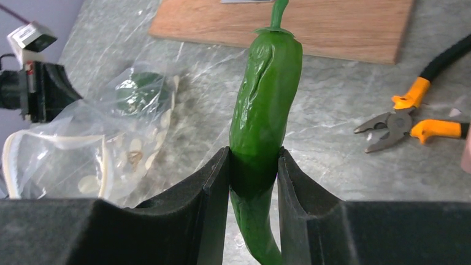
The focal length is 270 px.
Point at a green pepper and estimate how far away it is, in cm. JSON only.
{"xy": [273, 69], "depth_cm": 12.2}
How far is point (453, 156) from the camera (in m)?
0.225
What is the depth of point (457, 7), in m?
0.253
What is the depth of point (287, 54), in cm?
12.3
